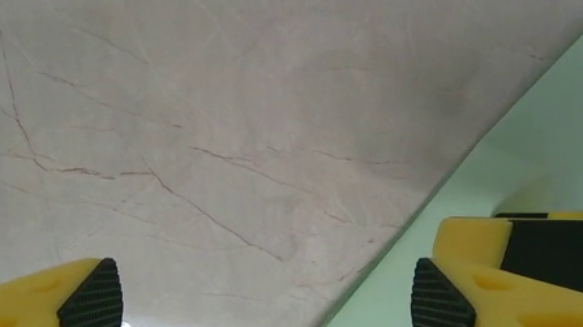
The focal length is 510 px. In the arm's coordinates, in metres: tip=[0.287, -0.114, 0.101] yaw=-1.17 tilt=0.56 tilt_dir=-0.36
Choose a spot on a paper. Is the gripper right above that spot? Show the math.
Paper: at (579, 146)
Spot straight below the gripper: (163, 183)
Offset right in the picture ≈ 0.196 m
Offset up in the picture ≈ -0.002 m
Picture right, in the arm's axes = (cos(yaw), sin(yaw)) = (cos(-1.17), sin(-1.17)) = (0.390, -0.921)
Picture up, in the arm's axes = (-sin(yaw), cos(yaw)) = (0.921, 0.390)
Move = offset right × picture right + offset up × picture up = 0.196 × (0.390, -0.921) + (-0.002) × (0.921, 0.390) = (0.075, -0.181) m
Goal = tip + move = (0.287, -0.114) + (0.075, -0.181) = (0.362, -0.295) m
Length of the move = √(0.075² + (-0.181)²) = 0.196 m
Lined up (within 0.02 m)? 0.196 ≥ 0.02, so no
